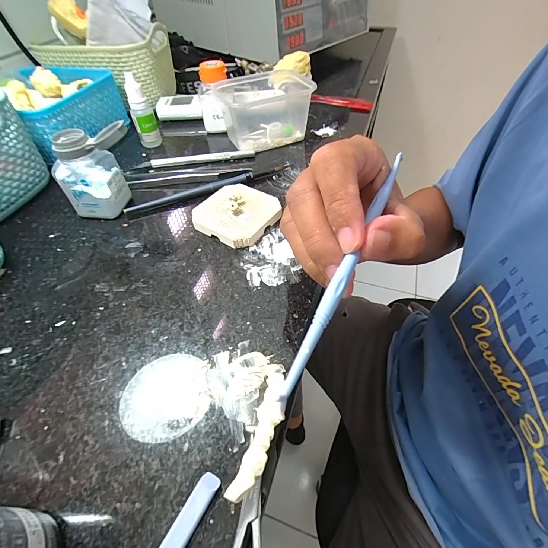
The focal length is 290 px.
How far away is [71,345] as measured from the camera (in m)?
0.192

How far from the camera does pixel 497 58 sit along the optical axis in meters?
0.874

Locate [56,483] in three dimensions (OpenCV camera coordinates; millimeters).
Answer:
(-106, 102, 144)

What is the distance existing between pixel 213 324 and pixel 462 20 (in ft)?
3.804

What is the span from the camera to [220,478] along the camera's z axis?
5.65 inches

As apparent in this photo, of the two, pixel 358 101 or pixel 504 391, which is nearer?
pixel 504 391

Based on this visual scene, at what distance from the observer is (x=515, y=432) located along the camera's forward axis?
0.762 feet

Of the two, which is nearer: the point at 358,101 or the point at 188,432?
the point at 188,432

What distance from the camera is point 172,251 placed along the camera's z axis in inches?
9.66

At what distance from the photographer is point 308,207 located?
0.460 feet

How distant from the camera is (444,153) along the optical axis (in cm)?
101.7

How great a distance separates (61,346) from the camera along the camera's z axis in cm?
19.2

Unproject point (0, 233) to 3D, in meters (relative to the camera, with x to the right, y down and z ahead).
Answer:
(-0.246, -0.036, 0.265)

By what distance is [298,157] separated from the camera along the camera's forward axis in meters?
0.337

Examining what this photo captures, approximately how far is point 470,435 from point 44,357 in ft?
1.138

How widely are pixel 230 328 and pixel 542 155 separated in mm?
259

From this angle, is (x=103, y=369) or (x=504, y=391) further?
(x=504, y=391)

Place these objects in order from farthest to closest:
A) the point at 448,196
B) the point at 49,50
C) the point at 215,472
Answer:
1. the point at 49,50
2. the point at 448,196
3. the point at 215,472

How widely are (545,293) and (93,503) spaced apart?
0.285 m

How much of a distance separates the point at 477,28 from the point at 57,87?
110.9cm

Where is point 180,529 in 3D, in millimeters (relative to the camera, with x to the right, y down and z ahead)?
(-41, 112, 129)

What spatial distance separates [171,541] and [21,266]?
23.0 cm

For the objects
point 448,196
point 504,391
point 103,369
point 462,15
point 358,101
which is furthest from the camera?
point 462,15
